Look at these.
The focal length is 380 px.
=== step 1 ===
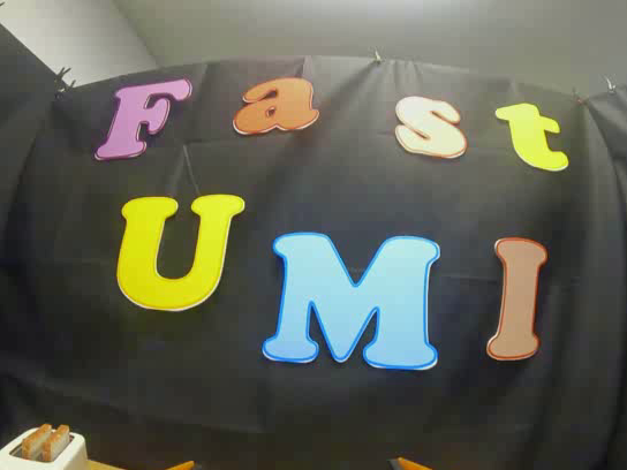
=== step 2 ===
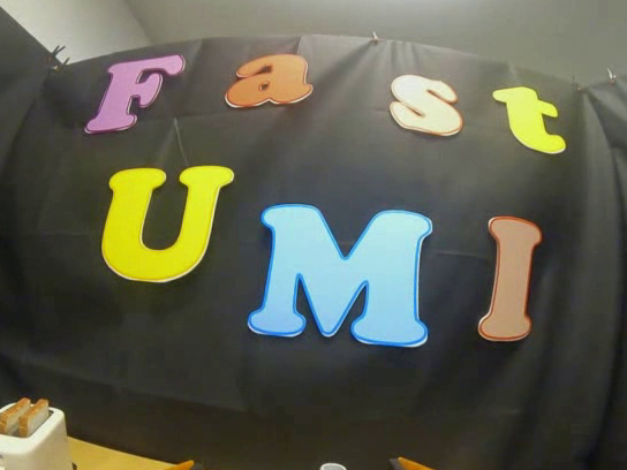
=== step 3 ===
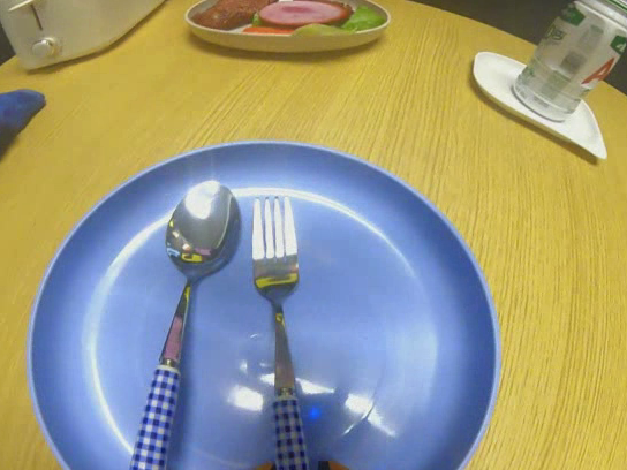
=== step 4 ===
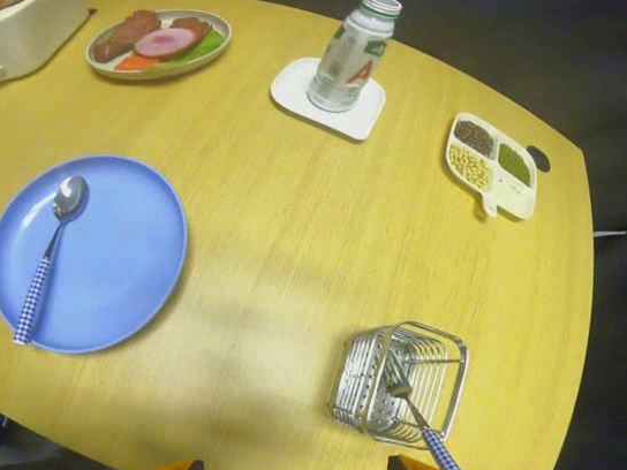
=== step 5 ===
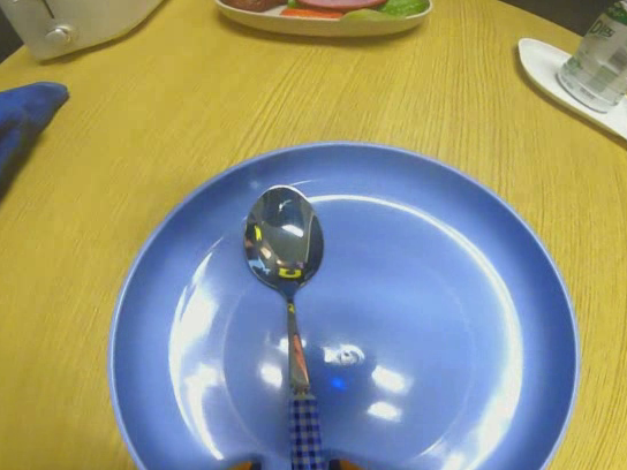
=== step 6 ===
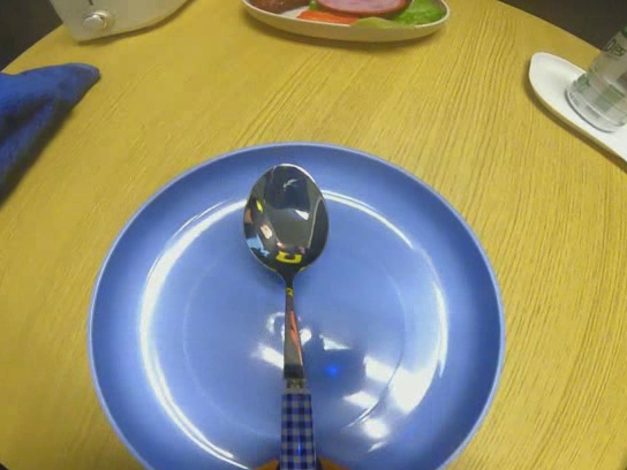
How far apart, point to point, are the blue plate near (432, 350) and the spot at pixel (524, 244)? About 10.6 cm
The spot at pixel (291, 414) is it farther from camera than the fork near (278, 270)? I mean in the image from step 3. No
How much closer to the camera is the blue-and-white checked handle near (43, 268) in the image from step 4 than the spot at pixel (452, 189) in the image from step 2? 49.3 cm
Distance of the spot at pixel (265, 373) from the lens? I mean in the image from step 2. About 69.5 cm
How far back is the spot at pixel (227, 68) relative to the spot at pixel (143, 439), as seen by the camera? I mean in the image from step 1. About 29.9 cm
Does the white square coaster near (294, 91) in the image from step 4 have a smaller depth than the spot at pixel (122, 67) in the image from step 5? No
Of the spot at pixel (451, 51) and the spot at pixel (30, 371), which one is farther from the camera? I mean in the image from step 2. The spot at pixel (451, 51)
